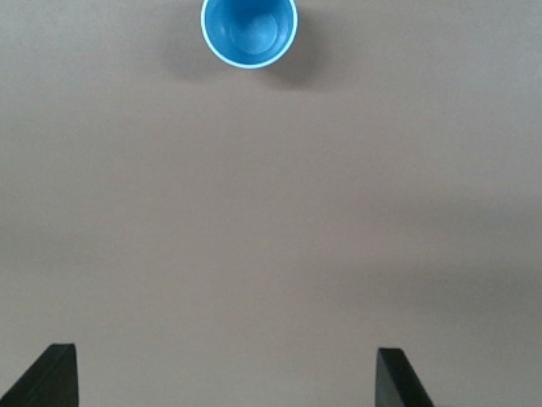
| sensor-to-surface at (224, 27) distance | 478 mm |
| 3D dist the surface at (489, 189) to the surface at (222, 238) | 292 mm |
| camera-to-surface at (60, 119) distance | 536 mm |
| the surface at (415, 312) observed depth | 583 mm |
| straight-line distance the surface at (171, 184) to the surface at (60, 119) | 136 mm |
